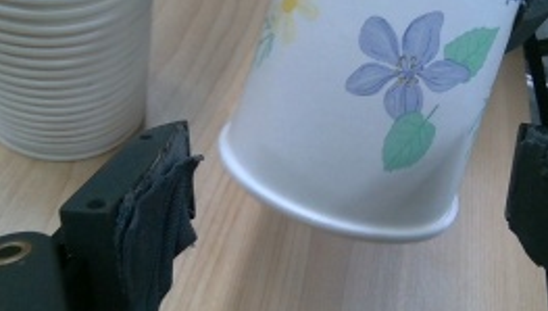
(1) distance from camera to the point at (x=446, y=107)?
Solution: Around 9.5 cm
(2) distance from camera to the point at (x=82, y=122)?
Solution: Around 18.9 cm
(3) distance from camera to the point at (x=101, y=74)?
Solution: Around 17.0 cm
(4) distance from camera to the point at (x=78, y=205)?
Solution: Around 6.9 cm
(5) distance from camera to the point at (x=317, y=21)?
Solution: Around 9.4 cm
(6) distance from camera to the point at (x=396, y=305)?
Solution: Around 21.4 cm
